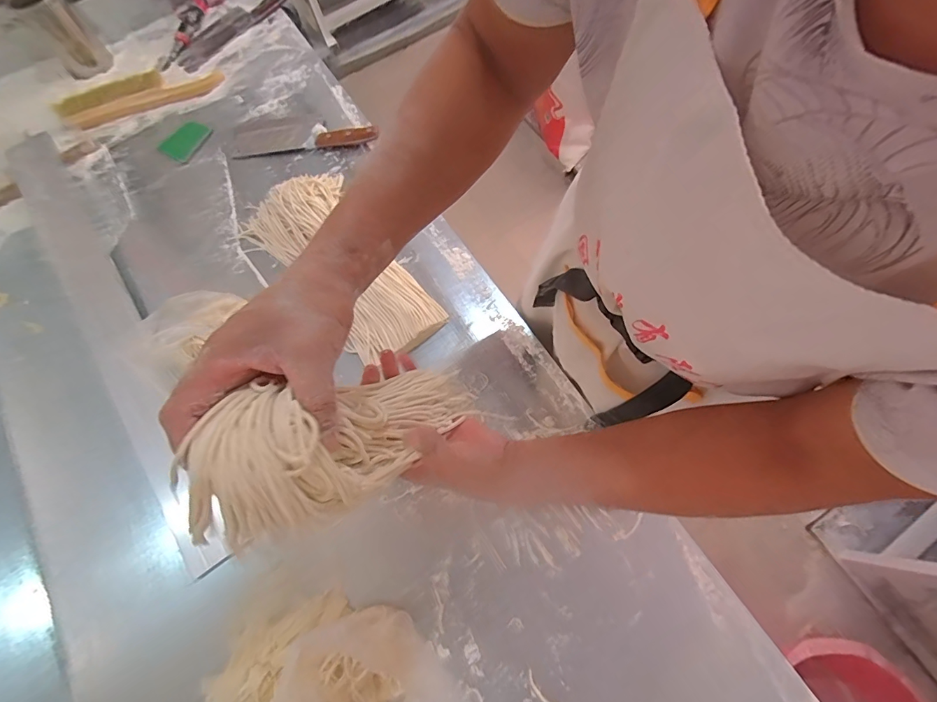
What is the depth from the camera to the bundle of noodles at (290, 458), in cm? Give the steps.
Edges: (188, 503), (470, 395)
Physical size across the line of sight ~ 24.9 cm
Size in the image = sqrt((470 - 188)**2 + (503 - 395)**2) = 302 px
Focal length ~ 430 px
Distance = focal length * physical size / size in the image = 430 * 24.9 / 302 = 35.5 cm
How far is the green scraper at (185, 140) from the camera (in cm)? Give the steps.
Edges: (201, 123), (169, 158)
Physical size across the line of sight ~ 10.0 cm
Size in the image = sqrt((201 - 169)**2 + (158 - 123)**2) = 47 px
Distance = focal length * physical size / size in the image = 430 * 10.0 / 47 = 91.5 cm
